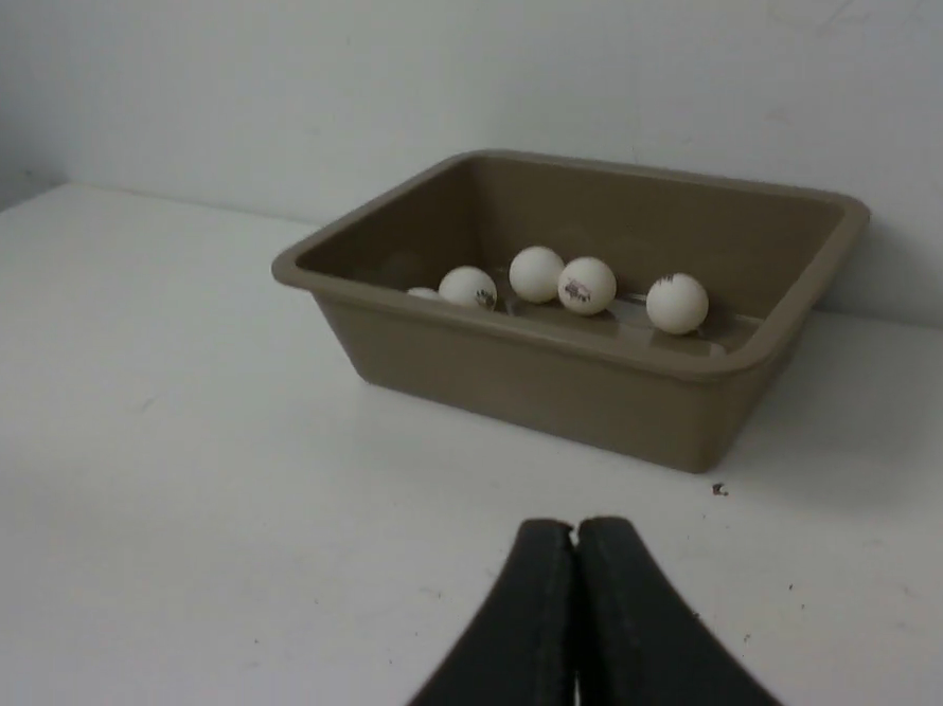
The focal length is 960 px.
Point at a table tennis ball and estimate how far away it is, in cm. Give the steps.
Location: (587, 286)
Endpoints: (557, 286), (616, 286)
Size in the image = 616 - 557 = 59 px
True size ≈ 4.0 cm
Depth = focal length × true size / size in the image = 960 × 4.0 / 59 = 65.1 cm
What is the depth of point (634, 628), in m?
0.088
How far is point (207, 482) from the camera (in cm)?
53.7
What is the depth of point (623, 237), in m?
0.674
